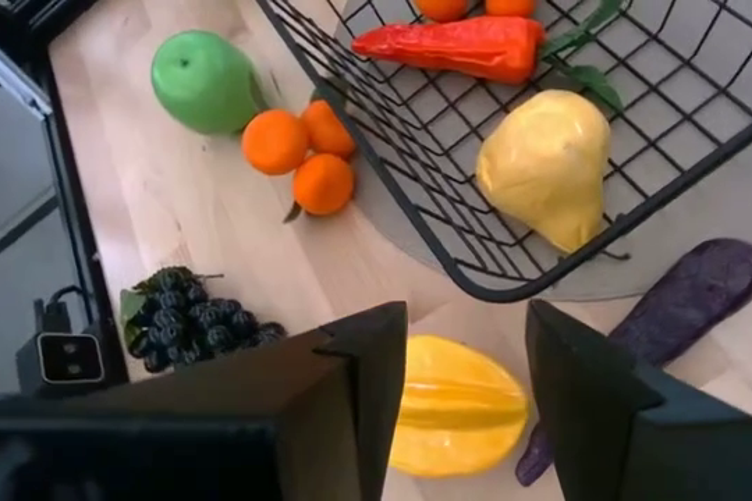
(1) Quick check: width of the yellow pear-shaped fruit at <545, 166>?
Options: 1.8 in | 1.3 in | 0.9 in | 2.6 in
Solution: 2.6 in
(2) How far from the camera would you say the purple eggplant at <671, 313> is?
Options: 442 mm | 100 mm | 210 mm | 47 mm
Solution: 210 mm
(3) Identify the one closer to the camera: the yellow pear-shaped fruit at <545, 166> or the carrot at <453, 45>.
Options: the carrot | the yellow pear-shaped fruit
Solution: the yellow pear-shaped fruit
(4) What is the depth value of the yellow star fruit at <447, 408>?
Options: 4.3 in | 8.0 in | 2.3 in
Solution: 8.0 in
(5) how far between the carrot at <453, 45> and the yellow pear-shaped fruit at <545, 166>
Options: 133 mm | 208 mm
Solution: 133 mm
